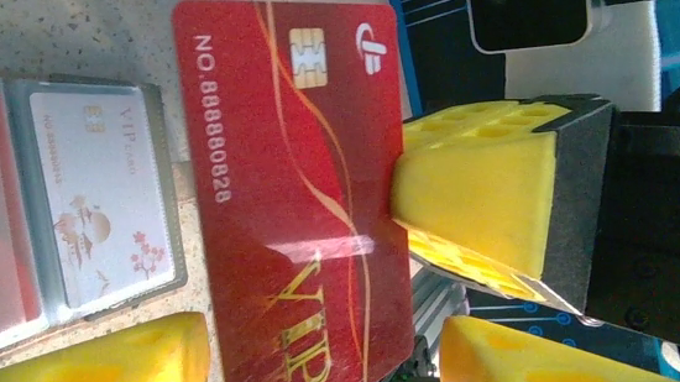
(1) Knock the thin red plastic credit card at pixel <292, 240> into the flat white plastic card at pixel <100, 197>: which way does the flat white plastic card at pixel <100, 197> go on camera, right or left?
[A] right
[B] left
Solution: B
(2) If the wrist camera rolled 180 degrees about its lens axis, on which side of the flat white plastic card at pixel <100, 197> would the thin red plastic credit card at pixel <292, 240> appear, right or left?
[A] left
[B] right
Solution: A
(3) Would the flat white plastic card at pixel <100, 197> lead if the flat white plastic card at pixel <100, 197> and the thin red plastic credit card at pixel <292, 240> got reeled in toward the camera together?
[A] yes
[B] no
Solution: B
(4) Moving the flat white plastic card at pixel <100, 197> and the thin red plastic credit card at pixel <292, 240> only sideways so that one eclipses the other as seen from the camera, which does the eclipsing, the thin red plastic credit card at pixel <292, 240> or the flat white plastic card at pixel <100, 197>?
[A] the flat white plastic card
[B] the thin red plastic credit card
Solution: B
